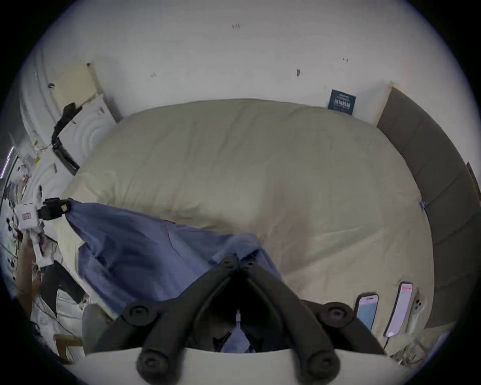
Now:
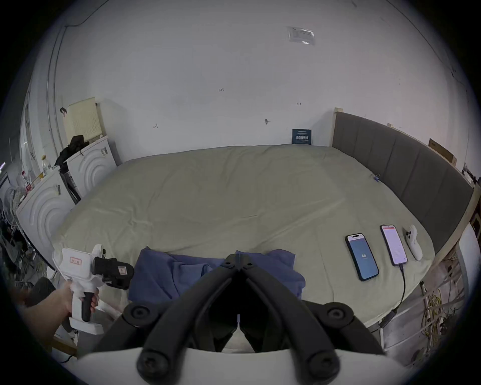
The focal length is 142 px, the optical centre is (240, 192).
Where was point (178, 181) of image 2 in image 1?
[165, 154]
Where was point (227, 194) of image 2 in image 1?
[221, 189]
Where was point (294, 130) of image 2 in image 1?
[334, 91]
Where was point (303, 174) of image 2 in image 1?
[341, 169]
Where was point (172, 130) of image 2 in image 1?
[174, 78]
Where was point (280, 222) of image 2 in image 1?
[286, 263]
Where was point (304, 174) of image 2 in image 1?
[342, 169]
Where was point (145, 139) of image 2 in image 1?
[144, 91]
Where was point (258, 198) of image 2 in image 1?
[264, 207]
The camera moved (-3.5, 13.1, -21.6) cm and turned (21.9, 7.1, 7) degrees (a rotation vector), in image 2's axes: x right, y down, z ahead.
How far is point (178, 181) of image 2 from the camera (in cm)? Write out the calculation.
In image 1: (165, 154)
Lens distortion: too large to triangulate
Depth ≈ 67.0 cm
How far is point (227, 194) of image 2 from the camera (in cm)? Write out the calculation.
In image 1: (221, 189)
Lens distortion: small
Without the rotation = (221, 189) rotated by (-21.9, -7.1, -7) degrees = (204, 250)
Shift in y = 250 − 194 = 56 px
Pixels from centre = 250 − 192 = 58 px
Depth = (focal length × move down − pixels from centre × move ahead) ÷ shift = (142 × 13.1 − 58 × (-21.6)) ÷ 56 = (1860.2 − (-1252.8)) ÷ 56 = 3113 ÷ 56 = 55.6 cm
